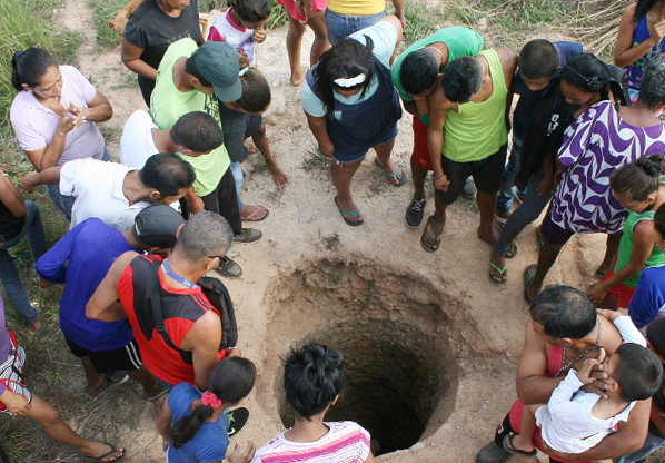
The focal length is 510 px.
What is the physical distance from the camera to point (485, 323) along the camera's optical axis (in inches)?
133

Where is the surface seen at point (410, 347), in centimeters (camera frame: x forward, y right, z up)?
(414, 64, -95)

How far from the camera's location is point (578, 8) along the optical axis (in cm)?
557

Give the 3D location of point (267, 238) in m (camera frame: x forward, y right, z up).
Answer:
(3.77, -0.49, -0.05)

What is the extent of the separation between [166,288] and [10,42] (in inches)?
166

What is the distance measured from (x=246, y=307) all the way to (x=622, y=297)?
89.5 inches

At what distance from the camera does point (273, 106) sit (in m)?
4.62

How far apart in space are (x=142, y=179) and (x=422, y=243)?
207cm

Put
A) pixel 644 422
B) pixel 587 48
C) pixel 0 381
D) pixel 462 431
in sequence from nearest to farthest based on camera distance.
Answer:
pixel 644 422 < pixel 0 381 < pixel 462 431 < pixel 587 48

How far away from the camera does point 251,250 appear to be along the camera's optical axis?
12.1 ft

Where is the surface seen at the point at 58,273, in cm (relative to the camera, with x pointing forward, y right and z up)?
(241, -132, -20)

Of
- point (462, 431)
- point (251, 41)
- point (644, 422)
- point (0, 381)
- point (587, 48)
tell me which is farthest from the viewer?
point (587, 48)

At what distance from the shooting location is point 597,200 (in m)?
2.68

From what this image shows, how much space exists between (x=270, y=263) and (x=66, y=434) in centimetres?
162

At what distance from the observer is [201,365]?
2187 mm

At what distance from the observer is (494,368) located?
323cm

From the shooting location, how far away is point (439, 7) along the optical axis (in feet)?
18.7

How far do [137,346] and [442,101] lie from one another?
212 cm

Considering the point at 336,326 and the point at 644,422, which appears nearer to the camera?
the point at 644,422

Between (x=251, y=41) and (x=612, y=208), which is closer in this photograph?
(x=612, y=208)

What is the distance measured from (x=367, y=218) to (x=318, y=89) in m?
1.27

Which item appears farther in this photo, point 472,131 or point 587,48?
point 587,48

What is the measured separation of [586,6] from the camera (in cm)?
561
